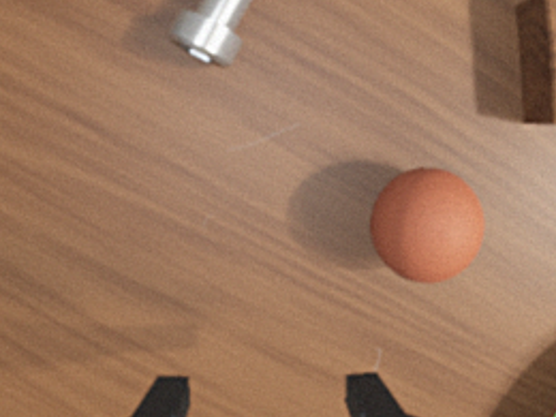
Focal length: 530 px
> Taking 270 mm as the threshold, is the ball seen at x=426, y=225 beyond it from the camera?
No
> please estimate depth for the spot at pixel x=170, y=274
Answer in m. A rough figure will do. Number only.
0.20
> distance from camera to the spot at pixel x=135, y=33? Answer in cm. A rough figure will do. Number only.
18
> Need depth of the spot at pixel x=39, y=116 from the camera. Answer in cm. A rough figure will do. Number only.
19
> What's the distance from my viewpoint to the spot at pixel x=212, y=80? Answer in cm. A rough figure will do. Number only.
19
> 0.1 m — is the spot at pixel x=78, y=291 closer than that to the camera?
No
